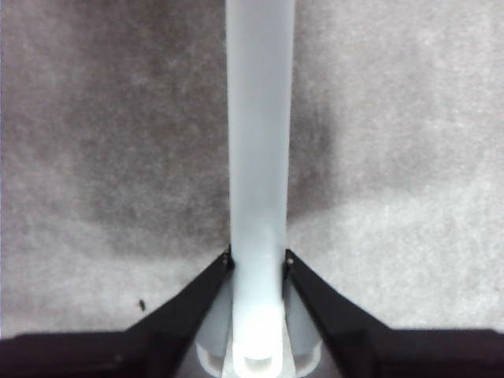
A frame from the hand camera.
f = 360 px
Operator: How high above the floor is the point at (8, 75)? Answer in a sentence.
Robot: The point at (8, 75) is 0.0 cm above the floor.
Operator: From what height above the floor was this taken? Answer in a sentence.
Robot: The camera is 13.8 cm above the floor.
